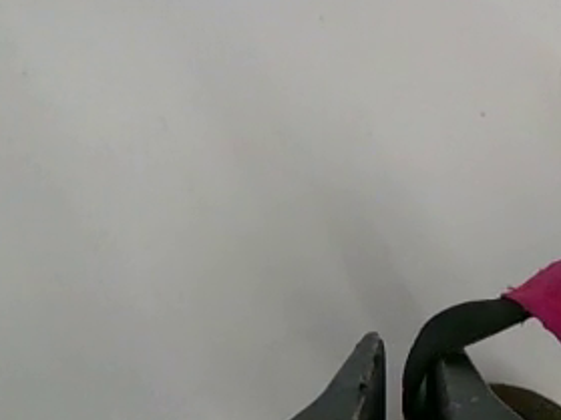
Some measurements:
Say whether point (x=507, y=37) is located less than 400 millimeters from the camera that shot this. Write 1 for yes and 0 for no. -> 0
Say whether point (x=214, y=388) is located less than 950 millimeters from the camera that shot this. Write 1 for yes and 0 for no. -> 1
Say whether point (x=61, y=218) is located less than 630 millimeters from the camera that shot this. Write 1 for yes and 0 for no. -> 1
Say whether point (x=437, y=286) is located less than 300 millimeters from the camera that shot this. Write 1 for yes and 0 for no. -> 0
Say whether point (x=437, y=201) is located less than 900 millimeters from the camera that shot this. Write 1 for yes and 0 for no. -> 1
